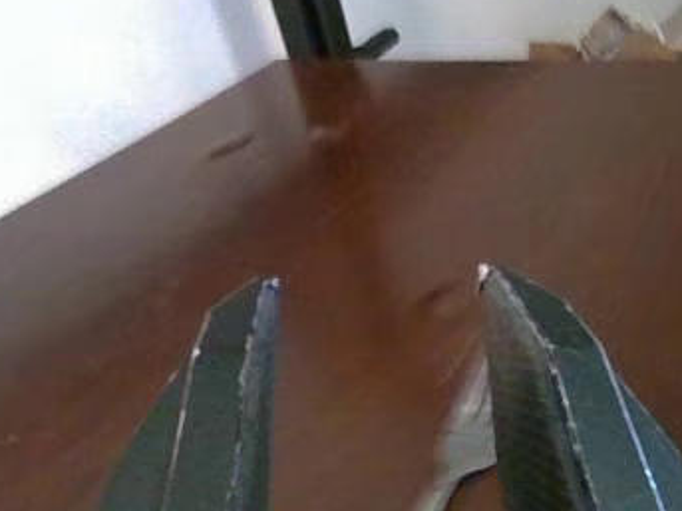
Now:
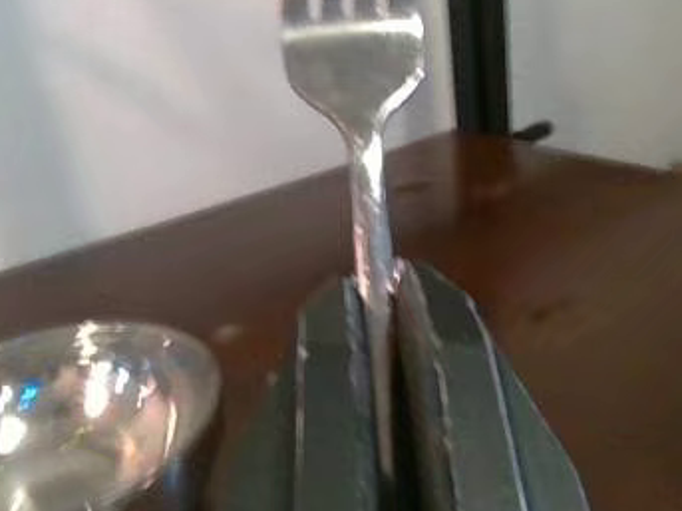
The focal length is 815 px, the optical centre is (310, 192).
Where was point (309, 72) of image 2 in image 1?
moved
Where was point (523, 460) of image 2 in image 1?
on the gripper
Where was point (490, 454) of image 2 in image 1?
on the gripper
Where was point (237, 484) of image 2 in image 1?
on the gripper
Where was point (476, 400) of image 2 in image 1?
on the gripper
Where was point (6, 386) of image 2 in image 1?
out of view
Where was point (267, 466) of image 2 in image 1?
on the gripper
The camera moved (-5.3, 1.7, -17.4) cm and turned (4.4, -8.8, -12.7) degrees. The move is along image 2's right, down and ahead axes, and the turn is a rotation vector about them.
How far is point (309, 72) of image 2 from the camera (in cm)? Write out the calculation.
Match in image 1: it moved, so can't triangulate
Depth by eye ≈ 12.9 cm
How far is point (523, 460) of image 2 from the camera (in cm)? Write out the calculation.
Match in image 1: it moves with the camera, so can't triangulate
Depth by eye ≈ 7.2 cm
